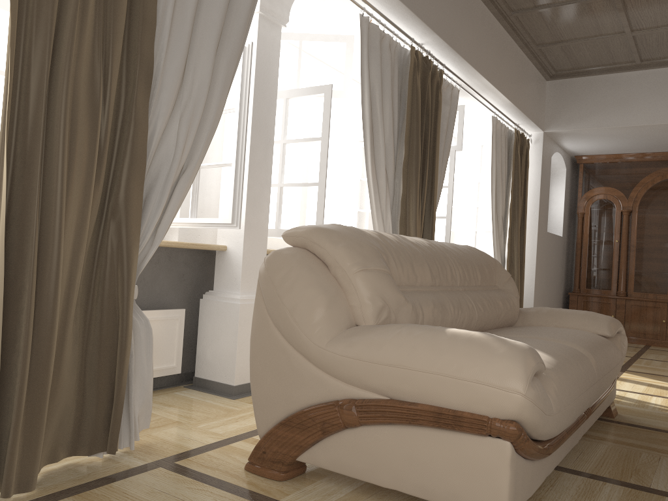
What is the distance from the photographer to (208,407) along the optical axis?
283 cm

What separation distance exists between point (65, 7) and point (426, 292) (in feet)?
5.37

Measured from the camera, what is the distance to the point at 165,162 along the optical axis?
88.8 inches

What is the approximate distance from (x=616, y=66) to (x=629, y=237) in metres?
2.27

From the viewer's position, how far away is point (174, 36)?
88.1 inches

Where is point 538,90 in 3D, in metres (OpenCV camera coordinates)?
(2.13, -1.67, 6.02)

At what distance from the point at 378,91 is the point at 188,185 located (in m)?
1.66

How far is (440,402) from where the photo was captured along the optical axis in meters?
1.65

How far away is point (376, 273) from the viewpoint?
6.69ft

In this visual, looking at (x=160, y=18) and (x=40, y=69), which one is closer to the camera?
(x=40, y=69)

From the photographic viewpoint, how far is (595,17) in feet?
15.6

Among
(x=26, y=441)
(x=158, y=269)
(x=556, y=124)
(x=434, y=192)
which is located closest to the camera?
(x=26, y=441)

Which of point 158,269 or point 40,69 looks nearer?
point 40,69

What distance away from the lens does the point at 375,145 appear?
11.9ft

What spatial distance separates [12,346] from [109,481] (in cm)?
53

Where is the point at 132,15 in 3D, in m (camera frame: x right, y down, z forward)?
(-0.72, -0.83, 2.05)

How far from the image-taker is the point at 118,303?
203 cm

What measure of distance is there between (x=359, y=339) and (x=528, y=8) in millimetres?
3929

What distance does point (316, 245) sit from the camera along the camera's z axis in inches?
83.1

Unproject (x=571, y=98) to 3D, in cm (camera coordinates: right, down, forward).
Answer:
(252, -161, 613)

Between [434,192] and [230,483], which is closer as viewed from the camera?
[230,483]

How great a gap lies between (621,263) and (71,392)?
6.75m

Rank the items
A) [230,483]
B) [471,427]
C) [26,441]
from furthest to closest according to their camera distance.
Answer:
[230,483] > [26,441] > [471,427]
